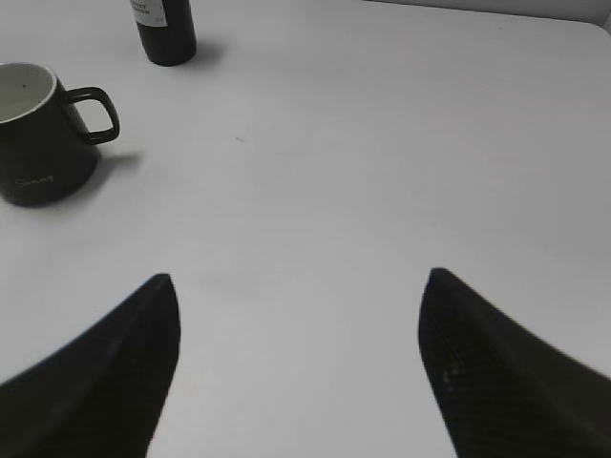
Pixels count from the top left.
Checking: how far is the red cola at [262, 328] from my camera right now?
Not in this picture.
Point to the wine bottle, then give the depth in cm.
[163, 29], 48.9 cm
